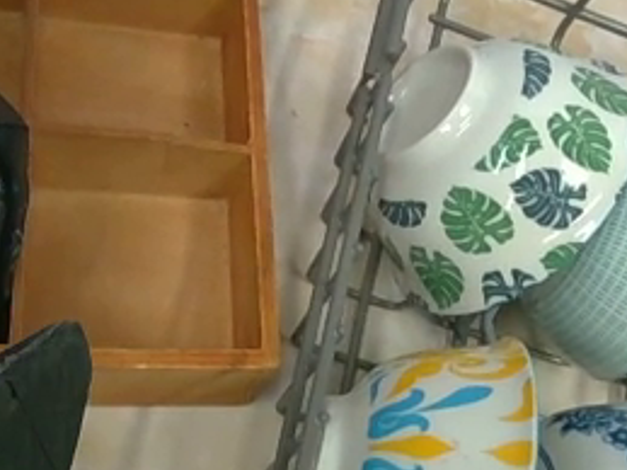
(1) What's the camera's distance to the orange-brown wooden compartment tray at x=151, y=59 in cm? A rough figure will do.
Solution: 42 cm
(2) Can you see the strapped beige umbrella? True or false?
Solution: False
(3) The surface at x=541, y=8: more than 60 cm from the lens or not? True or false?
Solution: False
